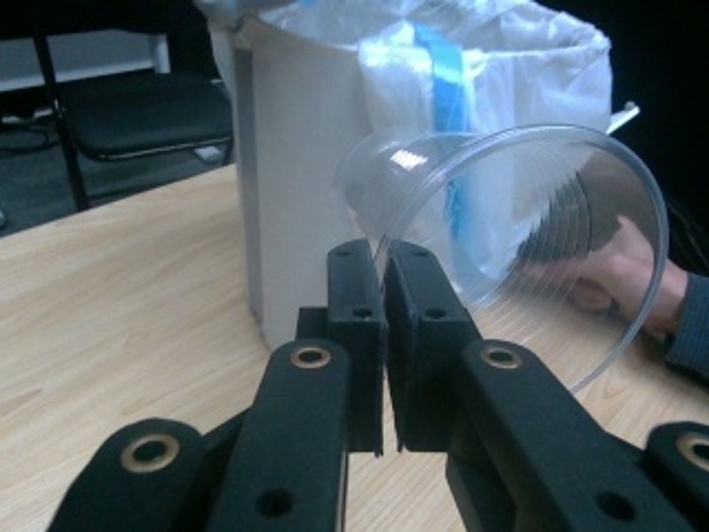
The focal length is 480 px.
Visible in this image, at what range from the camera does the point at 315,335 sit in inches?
3.45

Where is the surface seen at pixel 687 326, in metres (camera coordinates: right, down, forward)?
(0.254, 0.047, 0.377)

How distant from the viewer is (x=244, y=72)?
249 millimetres

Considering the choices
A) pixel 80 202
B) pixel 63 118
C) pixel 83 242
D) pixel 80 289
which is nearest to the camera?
pixel 80 289

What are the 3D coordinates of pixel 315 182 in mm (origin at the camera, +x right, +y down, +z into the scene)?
(-20, -43, 248)

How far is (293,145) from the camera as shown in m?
0.243

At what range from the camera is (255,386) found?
35.3 cm

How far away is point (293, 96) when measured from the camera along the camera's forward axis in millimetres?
225

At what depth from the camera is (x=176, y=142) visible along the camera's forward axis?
104.5 cm

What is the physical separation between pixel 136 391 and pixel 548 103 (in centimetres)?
32.0

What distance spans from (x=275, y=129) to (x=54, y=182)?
1675 millimetres

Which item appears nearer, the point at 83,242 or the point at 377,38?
the point at 377,38

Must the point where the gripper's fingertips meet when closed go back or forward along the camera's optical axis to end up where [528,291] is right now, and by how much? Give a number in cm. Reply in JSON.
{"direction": "forward", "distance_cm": 8.8}

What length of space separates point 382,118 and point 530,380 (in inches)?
6.30

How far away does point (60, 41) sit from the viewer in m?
1.601

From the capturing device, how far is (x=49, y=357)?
34.8cm

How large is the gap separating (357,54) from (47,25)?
0.861m

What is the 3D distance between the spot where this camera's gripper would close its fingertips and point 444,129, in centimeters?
12.2

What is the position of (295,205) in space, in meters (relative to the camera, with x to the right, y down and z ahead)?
(-0.033, -0.034, 0.267)

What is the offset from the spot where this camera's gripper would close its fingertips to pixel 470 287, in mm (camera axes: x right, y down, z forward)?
(44, 7, 92)

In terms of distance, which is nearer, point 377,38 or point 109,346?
point 377,38

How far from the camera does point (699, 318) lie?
1.231ft

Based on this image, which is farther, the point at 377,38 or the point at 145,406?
the point at 145,406

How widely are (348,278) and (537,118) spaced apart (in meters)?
0.198

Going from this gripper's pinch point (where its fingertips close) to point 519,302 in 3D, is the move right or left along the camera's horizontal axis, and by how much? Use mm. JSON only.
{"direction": "right", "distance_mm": 63}

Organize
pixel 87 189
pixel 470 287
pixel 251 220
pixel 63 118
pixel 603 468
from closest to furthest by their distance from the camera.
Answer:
pixel 603 468, pixel 470 287, pixel 251 220, pixel 63 118, pixel 87 189

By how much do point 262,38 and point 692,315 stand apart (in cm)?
36.7
